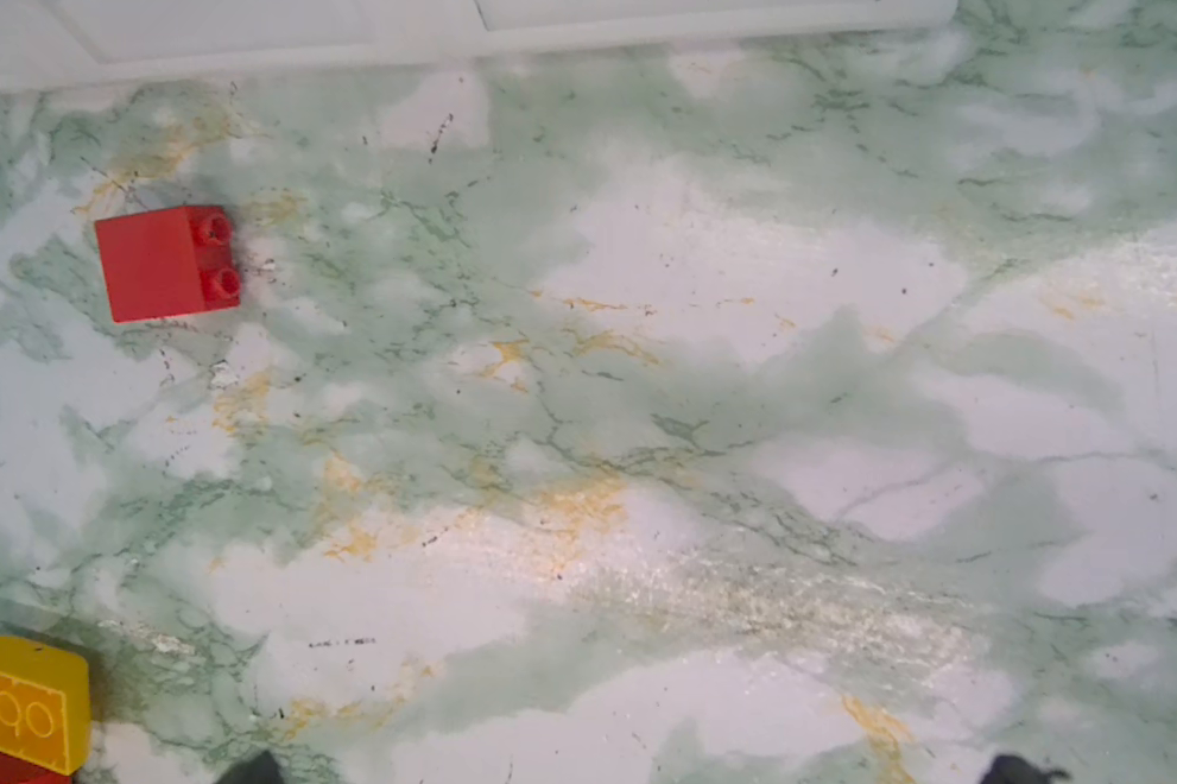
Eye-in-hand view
Which of the yellow lego at (16,687) or the red lego brick at (166,252) has the larger y coordinate if y increases downward in the image? the yellow lego
Turning the photo upside down by flipping it top to bottom, on which side would the yellow lego at (16,687) appear, left or right? left
Reading the photo right to left like a line of Arabic text, do you come to the yellow lego at (16,687) before or after the photo's centre? after
If you cropped rows off the bottom of the photo one at a time, which of the yellow lego at (16,687) or the red lego brick at (166,252) would disappear first? the yellow lego
